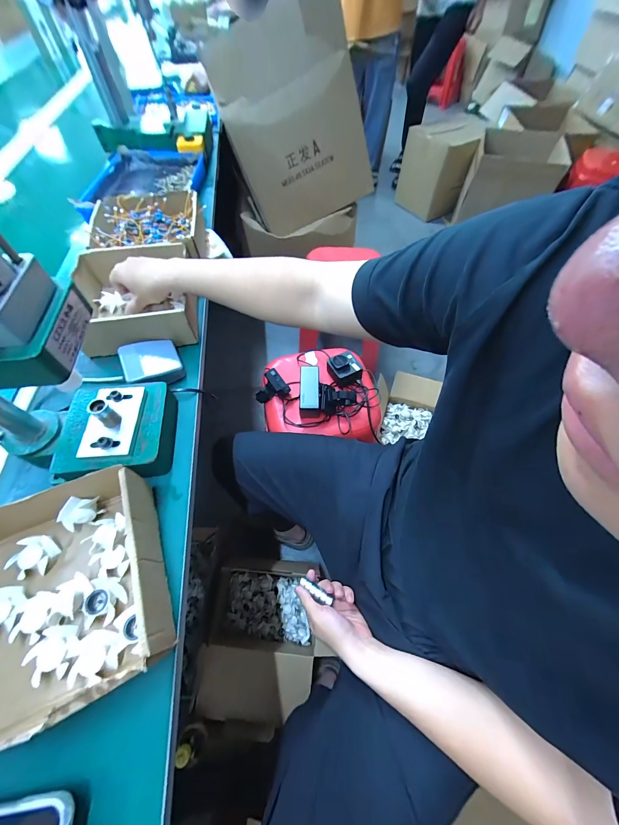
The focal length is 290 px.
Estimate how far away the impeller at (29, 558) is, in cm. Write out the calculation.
Endpoints: (49, 536), (17, 579)
Actual span ≈ 6.2 cm
Span in pixels = √((49 - 17)² + (579 - 536)²) = 54 px
Distance = focal length · actual span / span in pixels = 290 · 6.2 / 54 = 33.3 cm
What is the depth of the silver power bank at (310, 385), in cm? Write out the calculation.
Endpoints: (310, 365), (309, 409)
Actual span ≈ 11.1 cm
Span in pixels = √((310 - 309)² + (409 - 365)²) = 44 px
Distance = focal length · actual span / span in pixels = 290 · 11.1 / 44 = 73.2 cm
